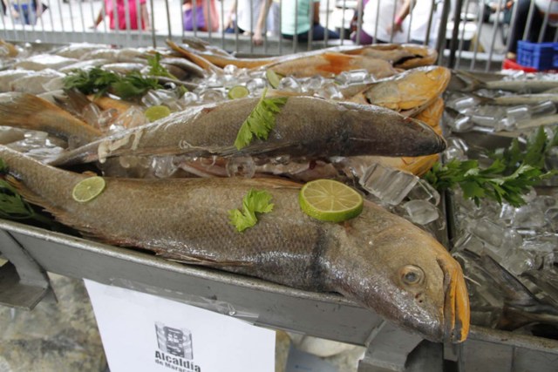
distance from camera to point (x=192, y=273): 52.6 centimetres.
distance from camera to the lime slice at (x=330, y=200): 54.7 centimetres.
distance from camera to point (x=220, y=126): 61.1 centimetres.
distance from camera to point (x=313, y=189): 55.7 centimetres.
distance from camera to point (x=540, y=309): 53.4 centimetres.
